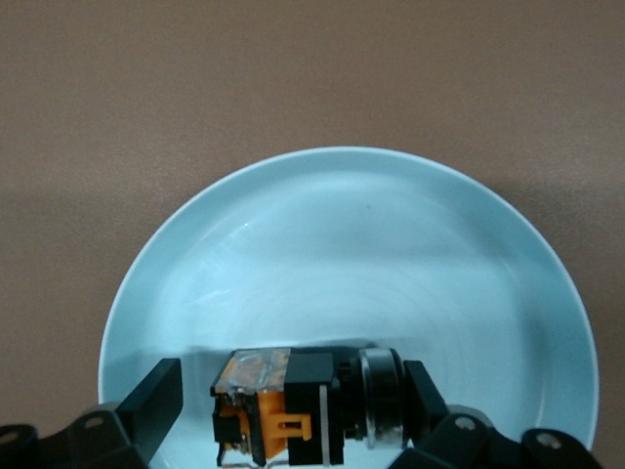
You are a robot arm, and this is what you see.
Operator: distance the orange switch at <308, 405> and the light blue plate at <343, 225>
Round it. Reply in plain English.
Robot: Best guess: 0.07 meters.
Operator: I need to know which is nearer the camera, the light blue plate at <343, 225> or the orange switch at <308, 405>. Reply in plain English.
Robot: Pretty sure it's the orange switch.
Operator: please estimate depth for the point at <542, 326>
Round it. Reply in plain English.
Robot: 0.14 meters or so.
